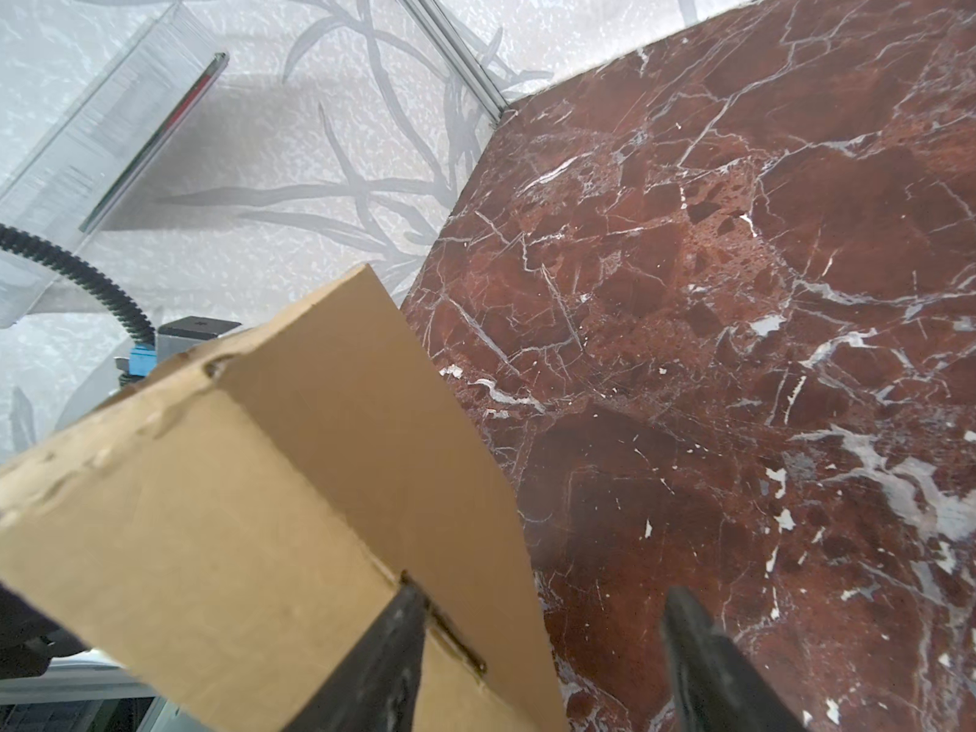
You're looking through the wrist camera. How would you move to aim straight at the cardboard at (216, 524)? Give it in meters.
0.060 m left and 0.027 m up, then it's aligned.
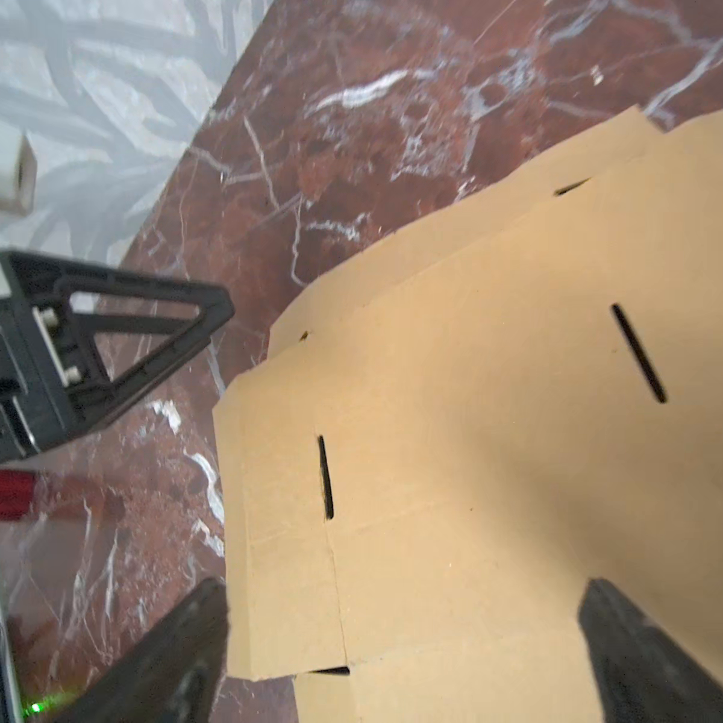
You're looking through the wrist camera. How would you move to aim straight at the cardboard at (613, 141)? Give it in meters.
0.109 m right and 0.089 m up, then it's aligned.
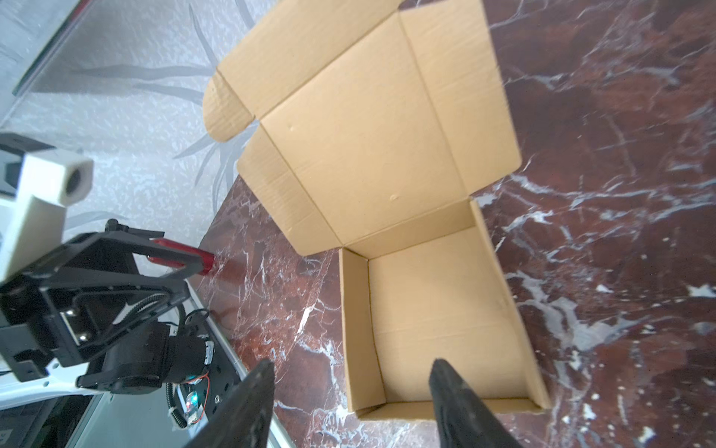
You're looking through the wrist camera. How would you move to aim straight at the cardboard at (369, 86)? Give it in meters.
0.019 m right and 0.090 m up, then it's aligned.
